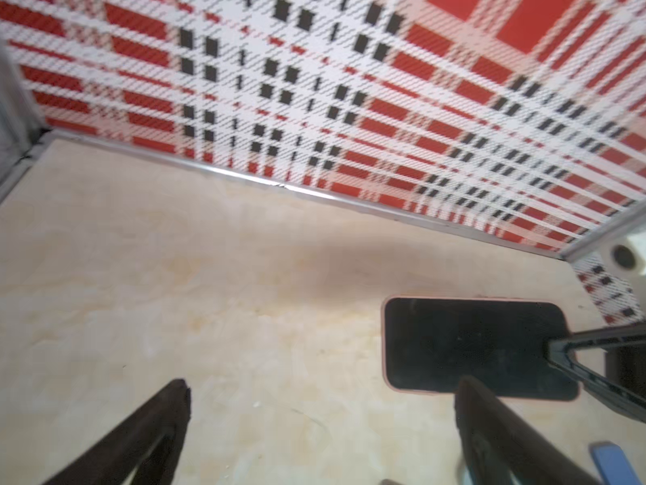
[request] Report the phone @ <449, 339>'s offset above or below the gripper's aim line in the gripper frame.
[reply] The gripper should go 0.093 m down.
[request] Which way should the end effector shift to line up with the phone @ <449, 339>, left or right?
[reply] For the phone @ <449, 339>, it's right.
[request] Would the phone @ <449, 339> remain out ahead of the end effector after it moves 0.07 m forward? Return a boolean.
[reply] true
